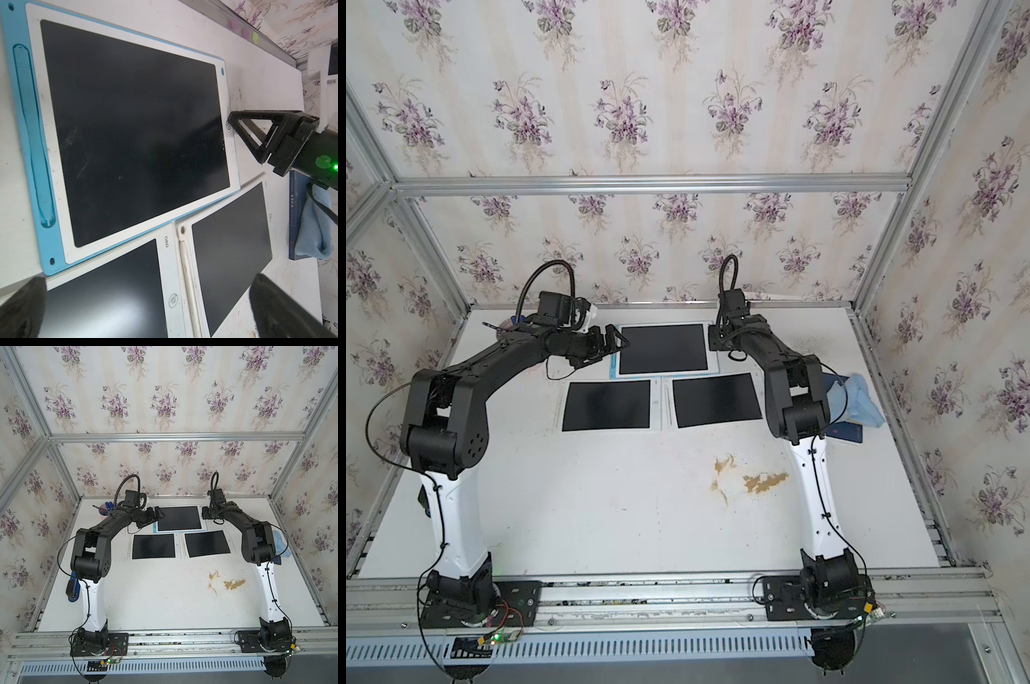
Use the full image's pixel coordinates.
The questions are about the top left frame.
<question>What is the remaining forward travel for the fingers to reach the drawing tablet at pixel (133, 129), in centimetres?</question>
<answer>about 13.8 cm</answer>
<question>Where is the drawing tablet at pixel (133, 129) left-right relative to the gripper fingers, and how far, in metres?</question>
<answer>left 0.016 m</answer>
